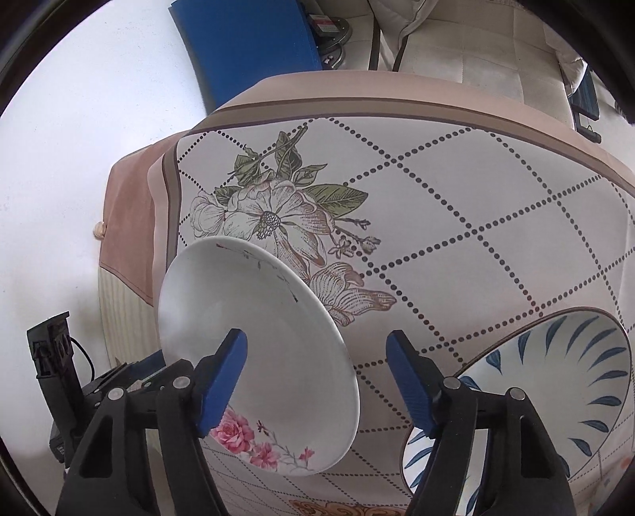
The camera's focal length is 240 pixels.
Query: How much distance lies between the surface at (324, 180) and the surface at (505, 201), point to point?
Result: 11.5 cm or so.
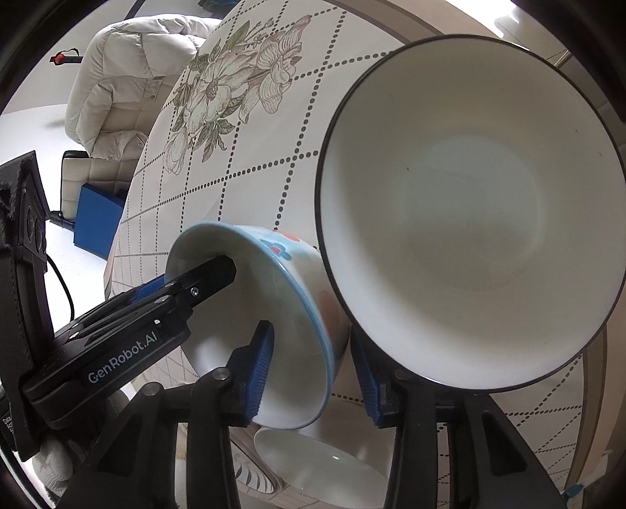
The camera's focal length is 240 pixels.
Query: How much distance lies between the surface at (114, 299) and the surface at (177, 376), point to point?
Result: 27.1 cm or so.
